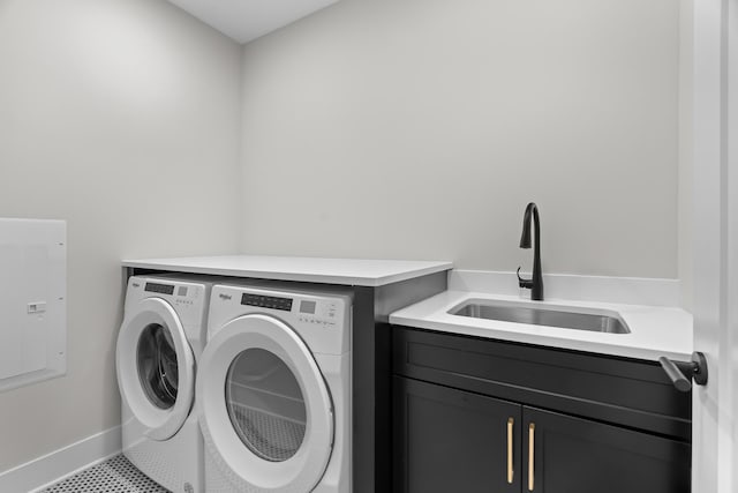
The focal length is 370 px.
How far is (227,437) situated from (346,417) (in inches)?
23.6

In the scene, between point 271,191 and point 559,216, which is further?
point 271,191

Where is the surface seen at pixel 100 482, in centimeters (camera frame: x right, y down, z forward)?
(-129, 113, 176)

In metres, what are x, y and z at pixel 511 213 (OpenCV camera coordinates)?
(0.70, -0.16, 1.79)

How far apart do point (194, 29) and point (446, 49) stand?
168 cm

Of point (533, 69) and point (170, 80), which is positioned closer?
point (533, 69)

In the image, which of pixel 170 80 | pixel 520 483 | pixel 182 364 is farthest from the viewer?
pixel 170 80

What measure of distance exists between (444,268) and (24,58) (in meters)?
2.17

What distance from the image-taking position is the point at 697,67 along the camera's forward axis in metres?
0.72

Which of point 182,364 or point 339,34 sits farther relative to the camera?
point 339,34

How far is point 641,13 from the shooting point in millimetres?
1506

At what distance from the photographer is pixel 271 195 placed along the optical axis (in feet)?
8.46

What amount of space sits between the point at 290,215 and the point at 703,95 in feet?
7.06

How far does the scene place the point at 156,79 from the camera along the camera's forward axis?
2186 millimetres

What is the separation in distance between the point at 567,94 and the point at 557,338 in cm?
119

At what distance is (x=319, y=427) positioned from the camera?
1.23m

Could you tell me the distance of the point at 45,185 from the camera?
1.72 m

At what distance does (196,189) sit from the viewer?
2412mm

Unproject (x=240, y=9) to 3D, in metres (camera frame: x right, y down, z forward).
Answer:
(-0.83, -1.52, 2.35)

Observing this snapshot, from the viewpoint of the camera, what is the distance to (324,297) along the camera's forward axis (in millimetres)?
1293

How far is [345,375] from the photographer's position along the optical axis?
4.07 feet

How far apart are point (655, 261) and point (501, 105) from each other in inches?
38.2

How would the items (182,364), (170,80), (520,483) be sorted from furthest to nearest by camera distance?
1. (170,80)
2. (182,364)
3. (520,483)
